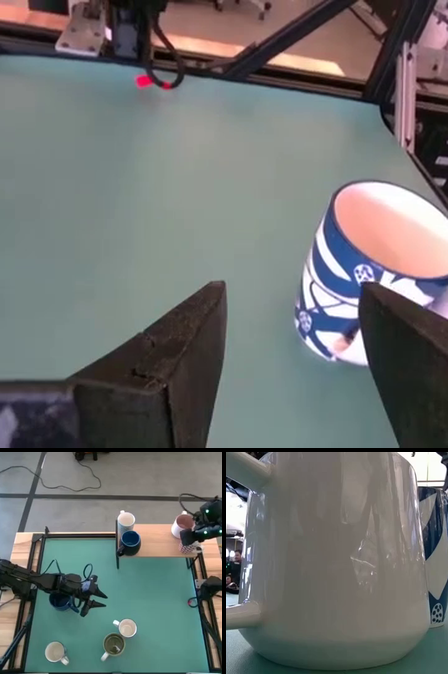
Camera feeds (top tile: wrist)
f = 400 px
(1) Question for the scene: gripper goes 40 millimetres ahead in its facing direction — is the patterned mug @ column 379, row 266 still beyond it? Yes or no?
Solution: yes
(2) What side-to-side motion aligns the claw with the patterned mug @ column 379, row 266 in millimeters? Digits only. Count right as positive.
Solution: +53
